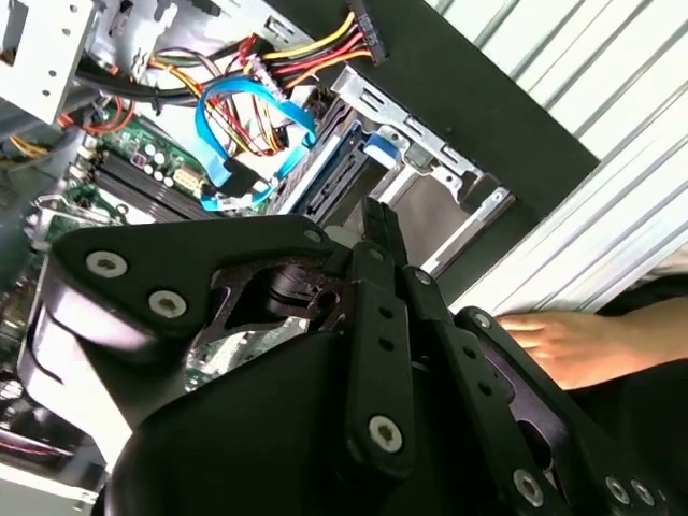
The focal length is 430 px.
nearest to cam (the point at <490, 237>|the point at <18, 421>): the point at <490, 237>
